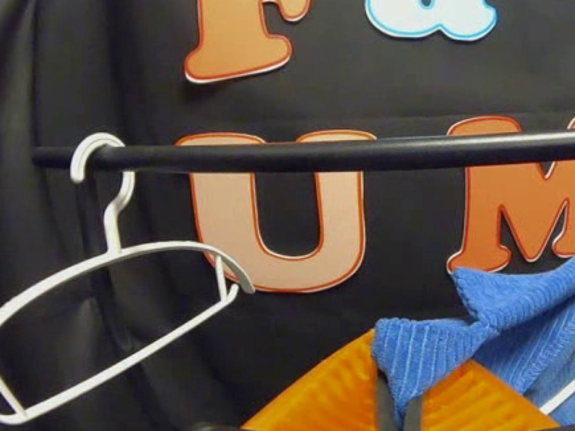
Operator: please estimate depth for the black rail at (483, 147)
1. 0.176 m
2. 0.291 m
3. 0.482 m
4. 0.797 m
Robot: 1.
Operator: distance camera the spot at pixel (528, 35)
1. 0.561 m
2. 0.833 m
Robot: 1.
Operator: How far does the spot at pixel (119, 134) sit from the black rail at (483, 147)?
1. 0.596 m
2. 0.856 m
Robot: 1.
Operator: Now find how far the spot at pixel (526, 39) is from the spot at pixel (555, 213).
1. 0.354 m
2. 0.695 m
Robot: 1.
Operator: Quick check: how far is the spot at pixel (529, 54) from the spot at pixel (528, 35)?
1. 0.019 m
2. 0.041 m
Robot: 2.
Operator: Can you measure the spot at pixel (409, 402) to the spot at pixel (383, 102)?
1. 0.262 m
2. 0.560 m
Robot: 2.
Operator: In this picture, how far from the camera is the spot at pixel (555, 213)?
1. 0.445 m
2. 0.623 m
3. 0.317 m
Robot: 2.
